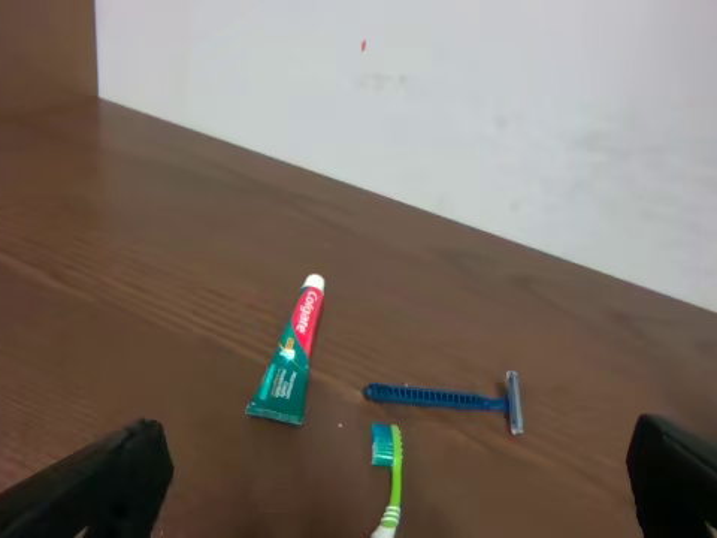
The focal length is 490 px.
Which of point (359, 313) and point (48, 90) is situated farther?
point (48, 90)

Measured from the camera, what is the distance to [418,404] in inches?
13.19

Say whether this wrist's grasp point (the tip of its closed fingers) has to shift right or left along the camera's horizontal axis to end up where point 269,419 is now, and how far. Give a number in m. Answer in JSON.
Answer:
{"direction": "left", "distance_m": 0.059}

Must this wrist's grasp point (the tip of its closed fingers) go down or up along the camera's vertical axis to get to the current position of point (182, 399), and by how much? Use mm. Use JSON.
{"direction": "down", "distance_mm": 45}

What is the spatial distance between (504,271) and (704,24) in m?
0.309

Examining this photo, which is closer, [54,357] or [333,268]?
[54,357]

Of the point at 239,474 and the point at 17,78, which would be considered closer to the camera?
the point at 239,474

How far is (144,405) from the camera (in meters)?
0.290

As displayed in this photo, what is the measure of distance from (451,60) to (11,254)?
454 mm

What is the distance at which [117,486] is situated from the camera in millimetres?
81

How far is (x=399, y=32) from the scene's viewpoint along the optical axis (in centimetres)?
53.6

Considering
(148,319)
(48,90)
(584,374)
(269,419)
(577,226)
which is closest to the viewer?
(269,419)

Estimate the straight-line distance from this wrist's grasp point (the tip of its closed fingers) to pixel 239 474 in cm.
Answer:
19.9

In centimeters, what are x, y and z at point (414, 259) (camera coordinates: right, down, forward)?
(6.0, -1.0, 51.1)

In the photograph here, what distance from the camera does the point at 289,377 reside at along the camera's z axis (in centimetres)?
31.4

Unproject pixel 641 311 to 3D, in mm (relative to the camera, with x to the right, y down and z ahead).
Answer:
(321, 48, 529)

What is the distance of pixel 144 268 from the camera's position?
39.9cm

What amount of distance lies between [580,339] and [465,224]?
0.723 feet

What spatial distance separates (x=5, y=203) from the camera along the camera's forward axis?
43.1 centimetres

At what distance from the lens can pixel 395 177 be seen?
0.616m

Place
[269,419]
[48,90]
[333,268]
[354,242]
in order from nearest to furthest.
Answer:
[269,419]
[333,268]
[354,242]
[48,90]

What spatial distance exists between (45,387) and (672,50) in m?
0.600

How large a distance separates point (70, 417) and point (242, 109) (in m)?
0.463

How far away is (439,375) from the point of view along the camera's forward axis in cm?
36.7

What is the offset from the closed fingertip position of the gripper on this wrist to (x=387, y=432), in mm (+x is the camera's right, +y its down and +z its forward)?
(13, 66, 201)

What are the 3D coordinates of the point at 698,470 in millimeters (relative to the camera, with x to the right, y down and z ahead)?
(52, 31, 71)

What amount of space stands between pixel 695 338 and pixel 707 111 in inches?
9.51
